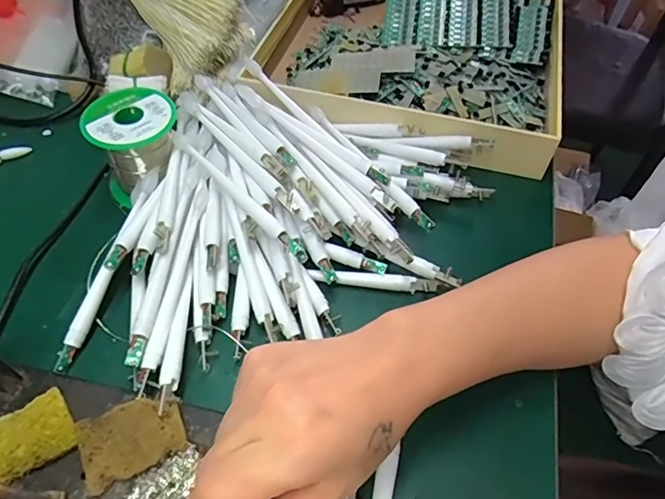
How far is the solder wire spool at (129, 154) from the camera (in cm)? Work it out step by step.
Endpoints: (83, 110), (129, 202)
Actual size ≈ 8.2 cm
Apparent size = √((129 - 83)² + (202 - 110)²) = 103 px
Focal length ≈ 490 px
Depth = focal length × actual size / apparent size = 490 × 8.2 / 103 = 39.0 cm
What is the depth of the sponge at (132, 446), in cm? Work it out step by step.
Endpoints: (80, 461), (183, 419)
Actual size ≈ 6.2 cm
Apparent size = √((183 - 80)² + (461 - 419)²) = 111 px
Depth = focal length × actual size / apparent size = 490 × 6.2 / 111 = 27.4 cm
